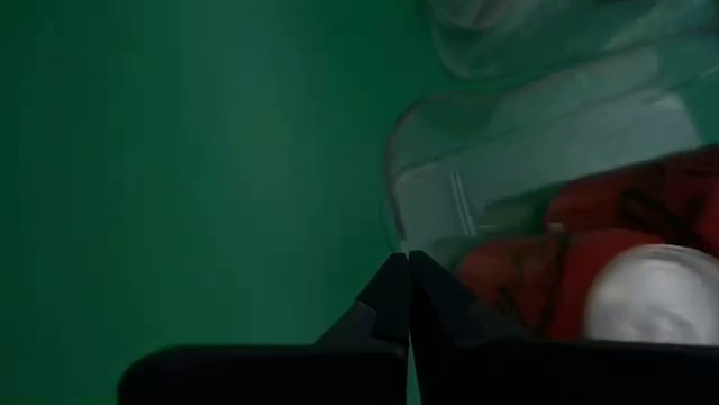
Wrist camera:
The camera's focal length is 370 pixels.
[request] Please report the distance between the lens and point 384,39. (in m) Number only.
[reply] 0.260
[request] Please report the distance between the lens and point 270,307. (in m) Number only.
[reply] 0.232
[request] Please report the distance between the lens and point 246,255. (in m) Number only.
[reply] 0.235
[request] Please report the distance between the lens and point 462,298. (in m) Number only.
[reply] 0.073
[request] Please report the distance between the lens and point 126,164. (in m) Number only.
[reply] 0.238
